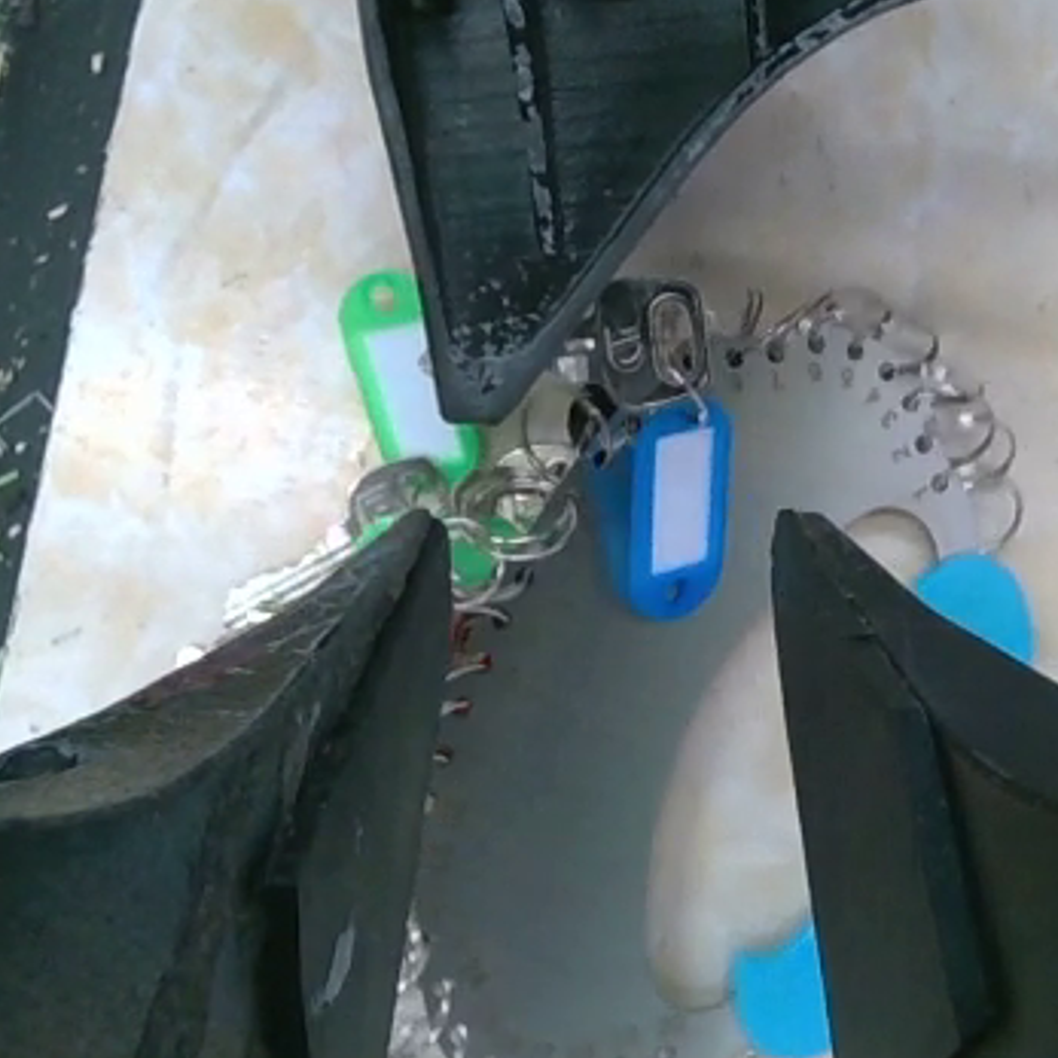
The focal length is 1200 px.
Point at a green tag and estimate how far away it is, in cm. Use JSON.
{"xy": [391, 358], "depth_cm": 25.2}
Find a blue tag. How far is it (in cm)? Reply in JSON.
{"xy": [660, 510], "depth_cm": 24.6}
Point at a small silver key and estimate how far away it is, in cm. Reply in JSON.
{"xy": [657, 336], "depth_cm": 25.1}
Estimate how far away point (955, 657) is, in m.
0.10
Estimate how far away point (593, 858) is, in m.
0.25
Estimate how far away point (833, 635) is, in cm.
11.7
